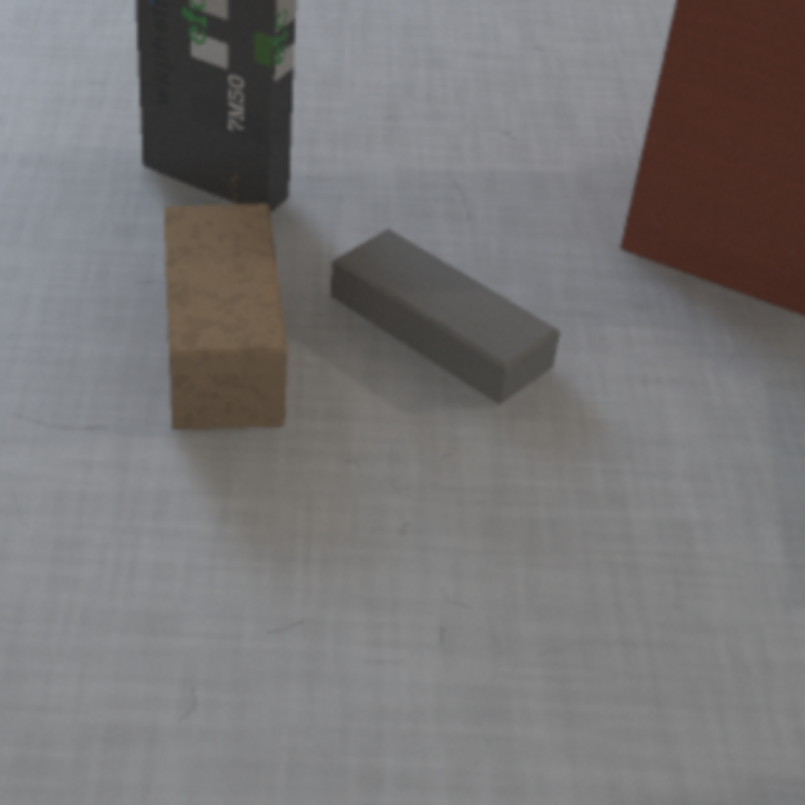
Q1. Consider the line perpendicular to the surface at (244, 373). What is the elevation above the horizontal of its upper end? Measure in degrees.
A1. 0

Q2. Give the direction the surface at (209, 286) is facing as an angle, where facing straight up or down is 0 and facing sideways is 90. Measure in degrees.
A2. 0

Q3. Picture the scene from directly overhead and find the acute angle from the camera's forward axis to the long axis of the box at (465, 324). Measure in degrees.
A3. 52

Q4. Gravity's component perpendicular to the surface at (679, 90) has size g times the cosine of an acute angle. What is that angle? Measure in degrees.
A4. 90

